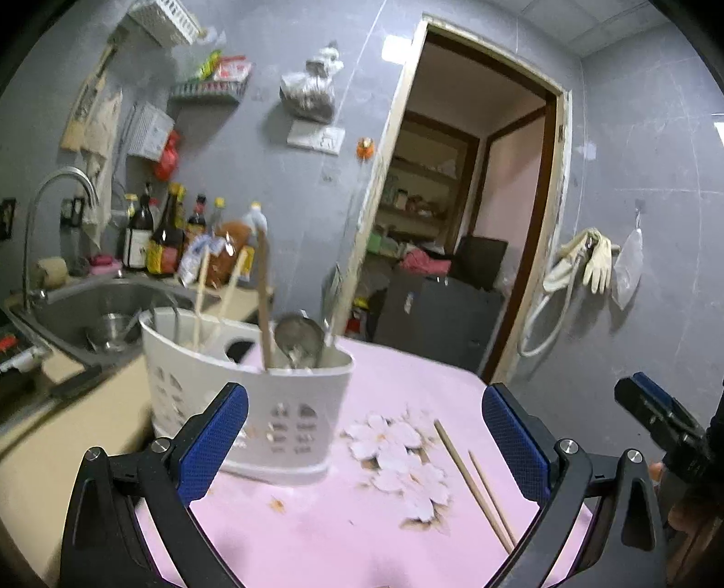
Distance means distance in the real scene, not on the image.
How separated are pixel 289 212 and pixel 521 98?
1.81 meters

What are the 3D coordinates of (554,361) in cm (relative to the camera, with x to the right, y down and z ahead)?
(75.5, 25.5, 88.8)

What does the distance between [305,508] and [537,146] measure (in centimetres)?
183.2

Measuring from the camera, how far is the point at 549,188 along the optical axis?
931mm

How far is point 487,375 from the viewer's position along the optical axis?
1126 millimetres

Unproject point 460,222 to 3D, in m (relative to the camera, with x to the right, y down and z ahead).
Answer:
(0.776, -0.572, 2.076)

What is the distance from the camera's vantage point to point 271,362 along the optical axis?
18.1 centimetres

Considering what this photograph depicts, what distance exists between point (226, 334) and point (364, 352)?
34.8 cm

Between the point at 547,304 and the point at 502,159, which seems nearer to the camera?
the point at 547,304

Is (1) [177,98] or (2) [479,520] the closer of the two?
(2) [479,520]

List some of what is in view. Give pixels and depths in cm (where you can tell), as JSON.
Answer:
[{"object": "pink flowered tablecloth", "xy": [343, 537], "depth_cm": 16.3}, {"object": "steel sink", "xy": [87, 308]}, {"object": "white slotted utensil holder", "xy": [251, 399]}, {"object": "metal spoon", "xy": [299, 338], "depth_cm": 22.9}]

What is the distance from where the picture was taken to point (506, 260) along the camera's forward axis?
1.41 meters

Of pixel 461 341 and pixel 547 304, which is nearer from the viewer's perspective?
pixel 547 304

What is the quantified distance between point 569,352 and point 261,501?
1079mm

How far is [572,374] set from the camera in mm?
780

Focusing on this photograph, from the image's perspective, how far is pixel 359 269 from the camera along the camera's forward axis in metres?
0.92

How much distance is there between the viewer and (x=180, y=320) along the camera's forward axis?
0.22m

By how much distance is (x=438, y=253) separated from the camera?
204.8cm
